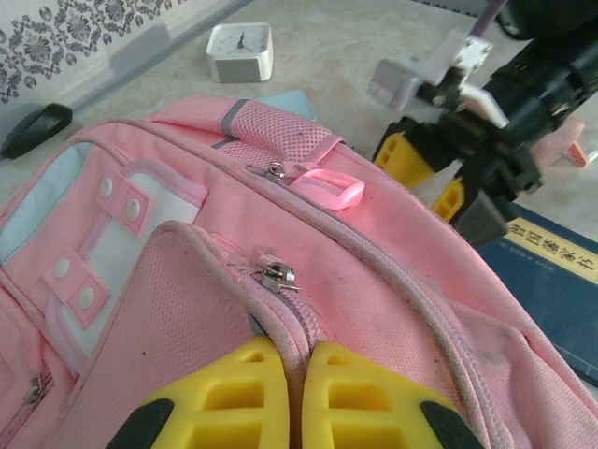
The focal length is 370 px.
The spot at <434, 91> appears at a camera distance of 212 mm.
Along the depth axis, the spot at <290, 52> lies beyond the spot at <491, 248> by 213 mm.
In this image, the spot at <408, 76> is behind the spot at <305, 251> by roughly 75 mm.
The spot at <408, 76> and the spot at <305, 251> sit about 138 mm from each other.
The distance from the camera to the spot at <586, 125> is 453 mm.
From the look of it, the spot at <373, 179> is 197 mm from the camera.
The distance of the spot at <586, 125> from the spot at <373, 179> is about 424 mm.
